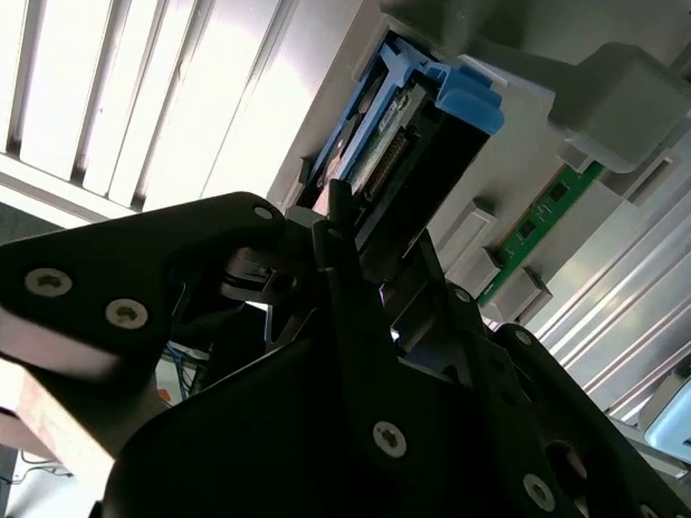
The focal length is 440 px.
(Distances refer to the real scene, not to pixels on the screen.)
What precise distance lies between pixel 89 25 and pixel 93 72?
25mm

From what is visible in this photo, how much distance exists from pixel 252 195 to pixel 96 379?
63mm

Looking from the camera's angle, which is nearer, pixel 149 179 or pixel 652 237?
pixel 149 179

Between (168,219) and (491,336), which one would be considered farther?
(491,336)

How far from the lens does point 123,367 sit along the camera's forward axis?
64 millimetres

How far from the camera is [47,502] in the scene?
1691 millimetres

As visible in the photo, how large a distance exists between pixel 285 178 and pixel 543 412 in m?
0.22

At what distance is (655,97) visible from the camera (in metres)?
0.12

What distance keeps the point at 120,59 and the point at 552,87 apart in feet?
0.76

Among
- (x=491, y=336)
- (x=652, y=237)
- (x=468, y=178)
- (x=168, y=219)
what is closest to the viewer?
(x=168, y=219)

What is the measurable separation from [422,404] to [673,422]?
385 millimetres

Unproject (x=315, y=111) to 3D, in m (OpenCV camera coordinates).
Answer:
(-0.018, -0.088, 0.262)

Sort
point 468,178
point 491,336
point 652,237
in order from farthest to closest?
1. point 652,237
2. point 468,178
3. point 491,336

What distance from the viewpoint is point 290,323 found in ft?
0.36

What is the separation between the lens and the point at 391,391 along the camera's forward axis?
0.244 feet

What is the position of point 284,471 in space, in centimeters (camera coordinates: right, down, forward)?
(-0.9, 3.0, 6.2)

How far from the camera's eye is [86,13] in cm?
23.6

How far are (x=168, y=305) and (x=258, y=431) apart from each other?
0.087 feet

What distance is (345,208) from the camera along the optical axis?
0.13 metres

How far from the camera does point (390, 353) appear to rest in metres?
0.08

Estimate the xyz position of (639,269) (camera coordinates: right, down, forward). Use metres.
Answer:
(0.217, 0.008, 0.326)

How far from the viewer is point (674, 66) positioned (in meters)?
0.25
